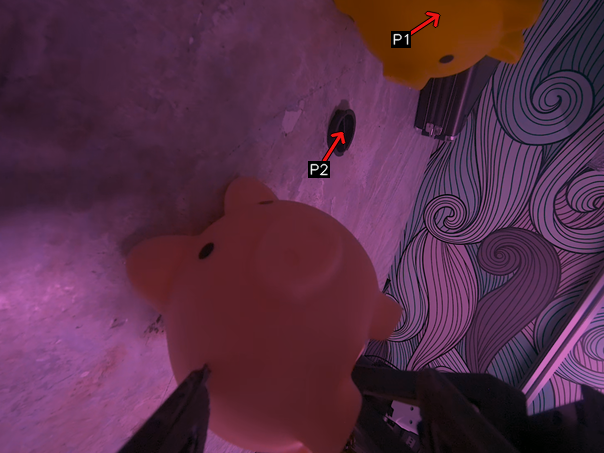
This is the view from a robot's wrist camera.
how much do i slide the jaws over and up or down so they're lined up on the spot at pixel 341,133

2.4 cm right and 4.2 cm up.

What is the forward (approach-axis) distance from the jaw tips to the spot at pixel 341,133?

18.5 cm.

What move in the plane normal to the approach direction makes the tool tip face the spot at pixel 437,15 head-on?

6.4 cm right and 11.2 cm up.

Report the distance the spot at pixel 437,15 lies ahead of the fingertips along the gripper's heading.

11.0 cm.

